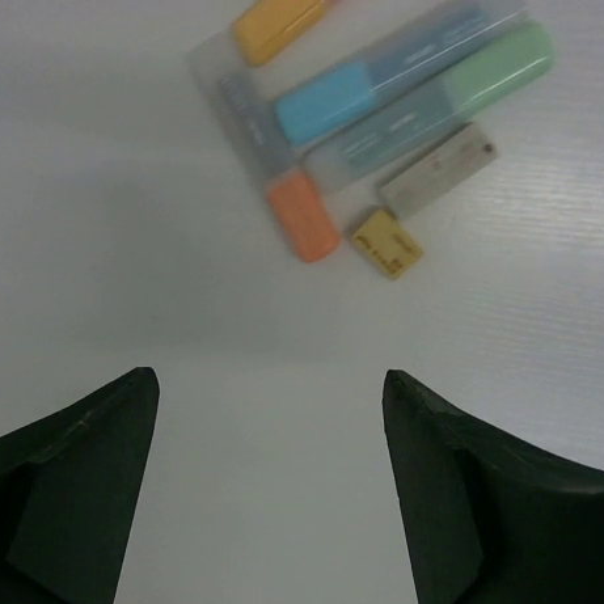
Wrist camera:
Query: To set a cup at the far right of the pair in the image, next to which object should it go, the orange highlighter near (294, 197) or the green highlighter near (436, 108)?
[a] the green highlighter
[b] the orange highlighter
Result: [a]
Query: If a hook dragged the green highlighter near (436, 108) horizontally until it lined up with the picture's centre, would it move right or left?
[a] left
[b] right
Result: [a]
Query: If the photo were flipped upside down, which of the blue highlighter near (358, 85) or the orange highlighter near (294, 197) would end up nearer the top edge?
[a] the orange highlighter
[b] the blue highlighter
Result: [a]
Query: With scissors working down from the picture's top, which of the orange highlighter near (294, 197) or the blue highlighter near (358, 85) do they reach first?
[a] the orange highlighter
[b] the blue highlighter
Result: [b]
